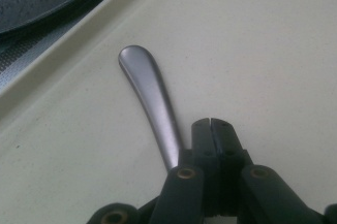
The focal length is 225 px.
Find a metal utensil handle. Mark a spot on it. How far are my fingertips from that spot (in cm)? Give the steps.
Where the fingertips would meet: at (208, 136), depth: about 11.2 cm
Metal utensil handle: at (151, 103), depth: about 12.0 cm
Ahead = object depth - fingertip depth = 12.0 - 11.2 = 0.8 cm
Right of the fingertips: about -3.0 cm
Down from the fingertips: about -1.7 cm
Distance = sqrt(ahead^2 + right^2 + down^2) = sqrt(0.8^2 + (-3.0)^2 + (-1.7)^2) = 3.5 cm
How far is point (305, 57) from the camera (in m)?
0.14
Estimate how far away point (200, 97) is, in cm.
12.5
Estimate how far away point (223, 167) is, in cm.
7.6
